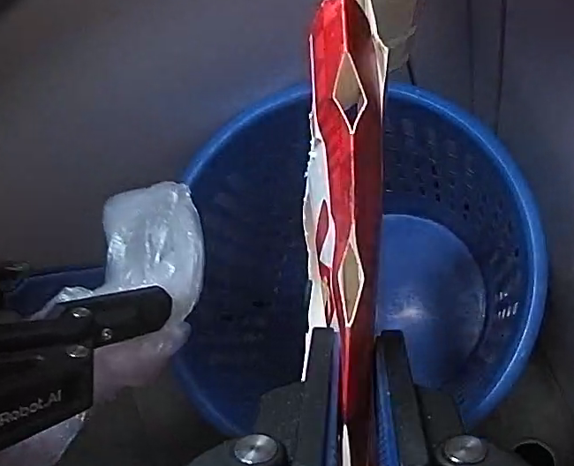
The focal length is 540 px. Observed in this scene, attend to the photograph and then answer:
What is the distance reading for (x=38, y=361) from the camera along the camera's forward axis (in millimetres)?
130

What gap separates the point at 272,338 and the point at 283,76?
23.3 cm

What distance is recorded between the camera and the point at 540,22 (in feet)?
0.760

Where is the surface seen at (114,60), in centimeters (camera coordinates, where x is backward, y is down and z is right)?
(-28.8, -9.5, -9.9)

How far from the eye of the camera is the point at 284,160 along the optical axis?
0.426m

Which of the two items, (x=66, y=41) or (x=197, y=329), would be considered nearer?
(x=66, y=41)

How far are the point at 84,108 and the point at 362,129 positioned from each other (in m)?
0.252

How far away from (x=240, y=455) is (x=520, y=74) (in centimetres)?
30.4

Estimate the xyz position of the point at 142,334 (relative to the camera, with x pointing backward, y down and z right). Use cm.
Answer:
(-18.9, 3.6, -5.2)

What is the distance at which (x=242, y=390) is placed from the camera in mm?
386

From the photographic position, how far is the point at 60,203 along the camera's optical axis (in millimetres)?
392

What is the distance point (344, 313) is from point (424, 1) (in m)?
0.282

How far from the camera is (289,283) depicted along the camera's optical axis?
51.7 centimetres

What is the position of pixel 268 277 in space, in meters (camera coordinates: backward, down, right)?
(-0.495, 0.040, -0.017)

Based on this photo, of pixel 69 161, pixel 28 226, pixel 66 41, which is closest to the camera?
pixel 66 41

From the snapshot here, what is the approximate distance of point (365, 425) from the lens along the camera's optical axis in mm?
107

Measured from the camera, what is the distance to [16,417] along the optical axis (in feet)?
0.393

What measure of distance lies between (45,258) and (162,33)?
0.840 feet

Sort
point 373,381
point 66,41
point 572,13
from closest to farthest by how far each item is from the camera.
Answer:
point 373,381
point 572,13
point 66,41

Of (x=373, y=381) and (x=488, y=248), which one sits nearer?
(x=373, y=381)

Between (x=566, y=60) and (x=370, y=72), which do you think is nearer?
(x=370, y=72)

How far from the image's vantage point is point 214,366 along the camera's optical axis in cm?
37.9

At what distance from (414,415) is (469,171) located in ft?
0.997
